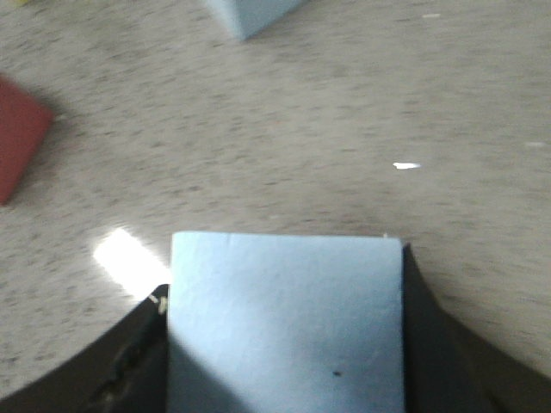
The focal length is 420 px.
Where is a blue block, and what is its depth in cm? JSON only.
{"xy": [286, 323], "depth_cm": 9.2}
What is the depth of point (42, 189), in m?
0.233
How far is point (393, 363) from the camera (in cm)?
9.2
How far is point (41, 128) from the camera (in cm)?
23.9
